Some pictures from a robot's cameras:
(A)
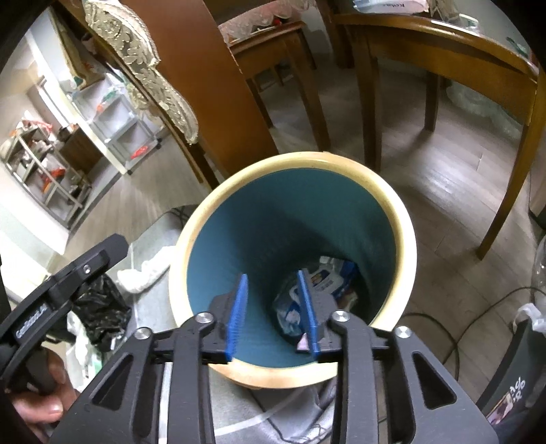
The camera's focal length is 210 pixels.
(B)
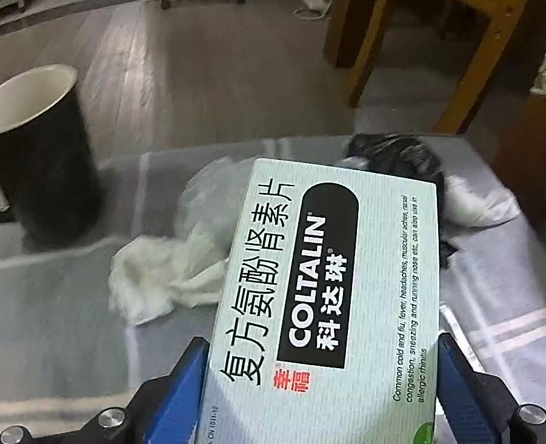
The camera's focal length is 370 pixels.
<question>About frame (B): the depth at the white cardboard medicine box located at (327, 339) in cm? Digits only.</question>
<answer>10.5</answer>
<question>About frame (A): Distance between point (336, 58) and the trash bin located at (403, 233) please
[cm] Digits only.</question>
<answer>146.6</answer>
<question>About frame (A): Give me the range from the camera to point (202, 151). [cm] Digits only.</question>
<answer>43.6</answer>
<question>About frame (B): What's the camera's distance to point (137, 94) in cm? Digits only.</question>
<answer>83.3</answer>
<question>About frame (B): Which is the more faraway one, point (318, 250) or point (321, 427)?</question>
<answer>point (318, 250)</answer>
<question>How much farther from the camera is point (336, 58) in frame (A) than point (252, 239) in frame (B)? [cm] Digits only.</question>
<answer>90.8</answer>
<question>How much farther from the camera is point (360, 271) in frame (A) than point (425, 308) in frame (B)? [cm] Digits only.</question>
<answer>25.2</answer>
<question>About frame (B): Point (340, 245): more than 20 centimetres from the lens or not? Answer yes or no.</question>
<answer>no</answer>
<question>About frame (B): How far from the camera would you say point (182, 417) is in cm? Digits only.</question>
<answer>8.8</answer>
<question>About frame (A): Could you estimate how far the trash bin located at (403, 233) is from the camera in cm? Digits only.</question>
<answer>15.6</answer>
